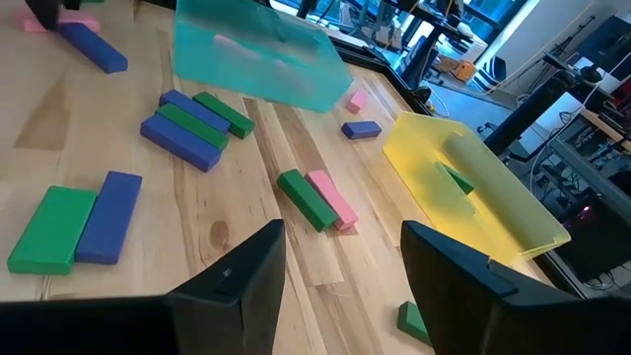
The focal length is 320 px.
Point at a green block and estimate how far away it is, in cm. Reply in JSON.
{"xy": [42, 254], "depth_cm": 19.5}
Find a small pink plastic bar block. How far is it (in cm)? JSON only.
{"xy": [316, 177], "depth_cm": 37.0}
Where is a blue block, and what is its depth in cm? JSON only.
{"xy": [100, 247], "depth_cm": 21.2}
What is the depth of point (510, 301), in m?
0.058
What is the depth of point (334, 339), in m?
0.258
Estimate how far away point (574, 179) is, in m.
2.801
